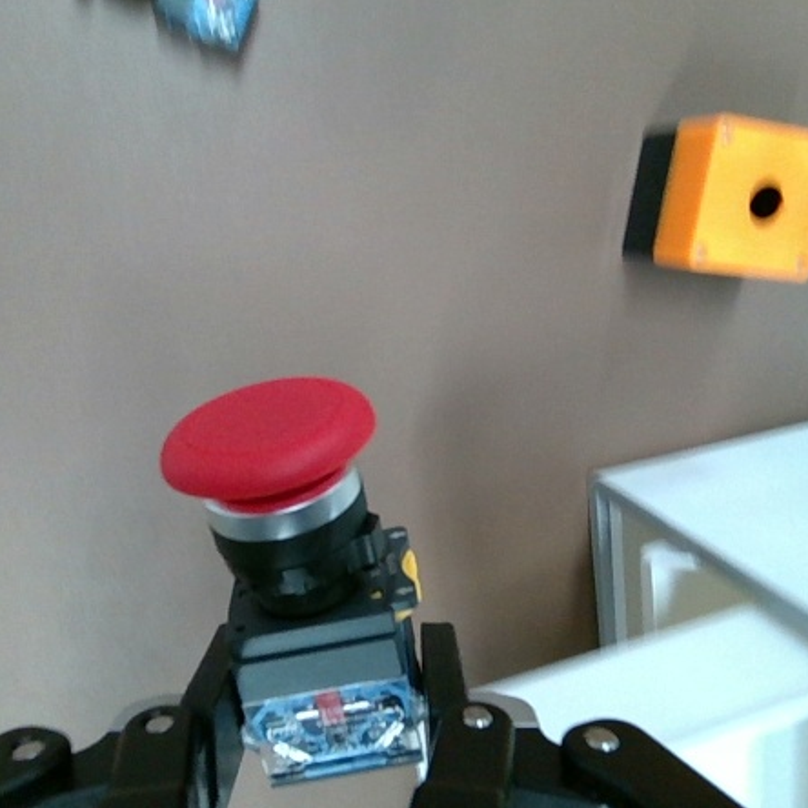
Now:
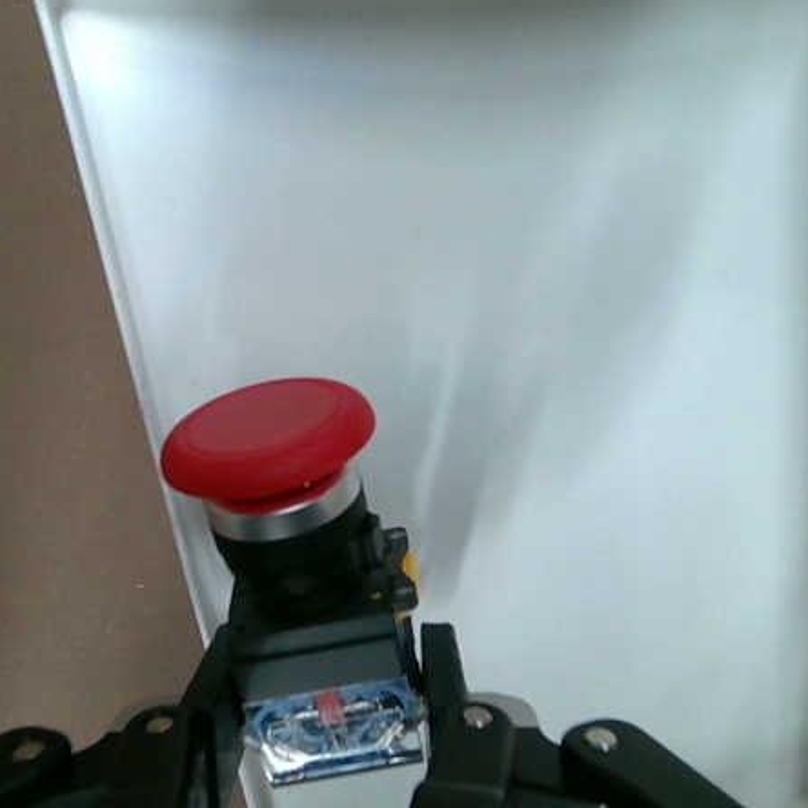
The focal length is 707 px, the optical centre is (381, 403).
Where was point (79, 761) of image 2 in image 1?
on the gripper
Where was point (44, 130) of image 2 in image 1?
hidden
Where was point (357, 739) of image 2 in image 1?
moved
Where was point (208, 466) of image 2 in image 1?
moved
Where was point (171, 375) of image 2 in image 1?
hidden
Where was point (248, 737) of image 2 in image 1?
on the gripper
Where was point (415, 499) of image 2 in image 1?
hidden
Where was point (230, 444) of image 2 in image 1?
moved
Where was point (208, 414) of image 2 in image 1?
on the gripper
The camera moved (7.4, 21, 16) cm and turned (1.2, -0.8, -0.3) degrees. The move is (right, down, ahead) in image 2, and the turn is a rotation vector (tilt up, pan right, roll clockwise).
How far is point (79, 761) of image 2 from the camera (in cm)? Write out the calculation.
Match in image 1: it moves with the camera, so can't triangulate
Estimated depth ≈ 11.3 cm
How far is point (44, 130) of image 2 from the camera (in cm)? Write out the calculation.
Match in image 1: hidden, so can't triangulate
Estimated depth ≈ 26.6 cm
